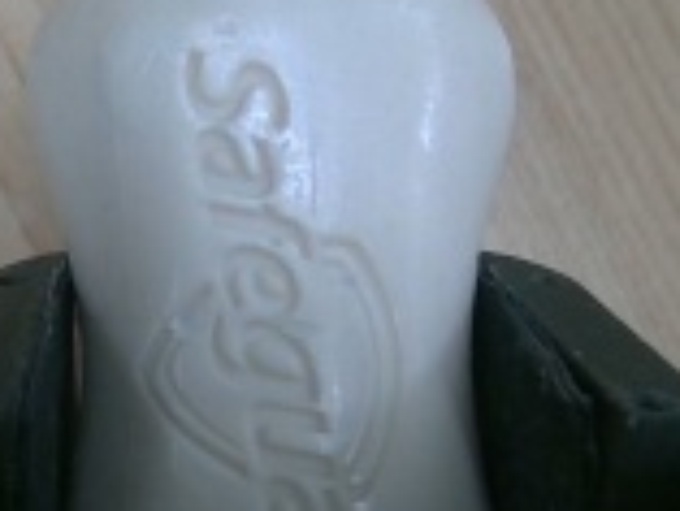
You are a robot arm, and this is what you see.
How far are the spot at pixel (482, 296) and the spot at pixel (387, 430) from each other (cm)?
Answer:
2.1 centimeters
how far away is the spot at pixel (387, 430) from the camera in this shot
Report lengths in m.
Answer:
0.076 meters
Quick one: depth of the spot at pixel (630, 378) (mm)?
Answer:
74 millimeters
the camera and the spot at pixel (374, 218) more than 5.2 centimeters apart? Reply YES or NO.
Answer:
YES
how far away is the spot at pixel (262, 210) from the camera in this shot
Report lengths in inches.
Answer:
2.9 inches
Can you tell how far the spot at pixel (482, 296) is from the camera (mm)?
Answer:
92 millimeters
